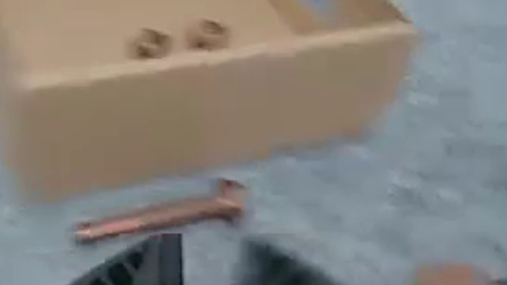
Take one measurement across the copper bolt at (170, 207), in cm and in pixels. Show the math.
Actual span ≈ 6.4 cm
Endpoints: (99, 218), (247, 197)
Span in the image = √((247 - 99)² + (218 - 197)²) = 149 px
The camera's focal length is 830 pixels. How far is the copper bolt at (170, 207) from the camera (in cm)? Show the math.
Distance = focal length × actual span / span in the image = 830 × 6.4 / 149 = 35.7 cm
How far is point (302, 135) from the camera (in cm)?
40.5
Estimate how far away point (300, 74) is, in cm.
37.0
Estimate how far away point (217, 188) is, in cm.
36.3
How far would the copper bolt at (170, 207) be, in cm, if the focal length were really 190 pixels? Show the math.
Distance = focal length × actual span / span in the image = 190 × 6.4 / 149 = 8.2 cm
